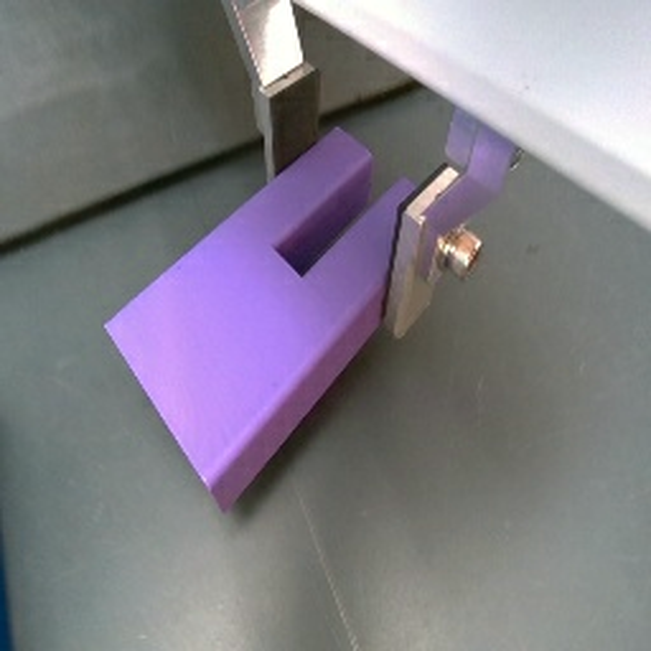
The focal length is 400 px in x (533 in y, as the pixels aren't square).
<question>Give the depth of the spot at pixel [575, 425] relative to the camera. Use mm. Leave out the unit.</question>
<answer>148</answer>
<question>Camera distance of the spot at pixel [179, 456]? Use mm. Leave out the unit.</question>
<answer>141</answer>
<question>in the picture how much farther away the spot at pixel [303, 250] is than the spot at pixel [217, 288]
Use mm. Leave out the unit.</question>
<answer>25</answer>
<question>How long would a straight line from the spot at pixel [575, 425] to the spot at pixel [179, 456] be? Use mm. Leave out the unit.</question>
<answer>147</answer>
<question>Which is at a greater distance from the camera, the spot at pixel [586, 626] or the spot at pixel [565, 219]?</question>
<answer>spot at pixel [565, 219]</answer>
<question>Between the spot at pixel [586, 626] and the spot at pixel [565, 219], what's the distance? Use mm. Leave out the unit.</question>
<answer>135</answer>
